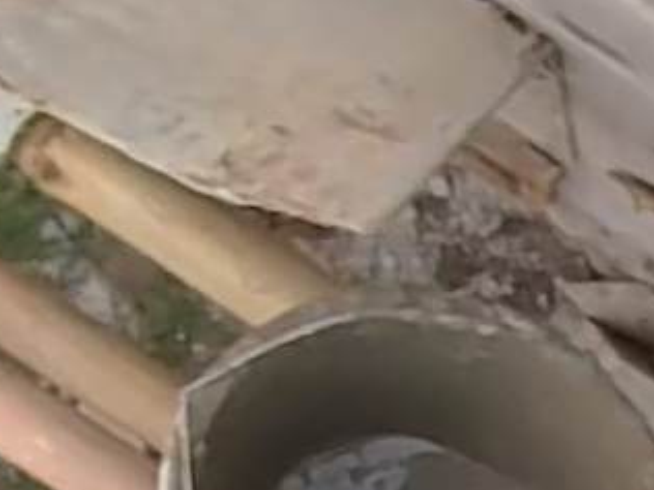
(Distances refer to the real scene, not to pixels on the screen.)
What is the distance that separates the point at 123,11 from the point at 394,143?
181 mm

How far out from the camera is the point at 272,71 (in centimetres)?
84.3

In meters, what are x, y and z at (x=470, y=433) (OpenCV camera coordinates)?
(0.091, 0.119, 0.884)

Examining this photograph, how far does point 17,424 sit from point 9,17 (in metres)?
0.272

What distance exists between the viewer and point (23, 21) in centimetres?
82.5

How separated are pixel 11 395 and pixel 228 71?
0.276 meters

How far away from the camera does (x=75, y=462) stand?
942 millimetres

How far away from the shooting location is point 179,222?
37.88 inches

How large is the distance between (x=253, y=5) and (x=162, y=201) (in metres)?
0.154

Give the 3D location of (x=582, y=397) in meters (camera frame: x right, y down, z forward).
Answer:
(0.147, 0.088, 0.800)

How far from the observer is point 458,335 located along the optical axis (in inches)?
31.39

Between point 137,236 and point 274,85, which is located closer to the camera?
point 274,85

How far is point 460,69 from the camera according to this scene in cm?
88.1

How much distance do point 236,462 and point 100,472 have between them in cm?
9.6

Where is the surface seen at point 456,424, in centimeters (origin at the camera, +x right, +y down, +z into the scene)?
(8.2, 11.4, 88.8)

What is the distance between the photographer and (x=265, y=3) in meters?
0.890

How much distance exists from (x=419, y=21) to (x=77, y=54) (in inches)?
8.81

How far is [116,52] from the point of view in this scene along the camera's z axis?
82.5cm

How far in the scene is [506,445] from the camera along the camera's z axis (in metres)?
0.868
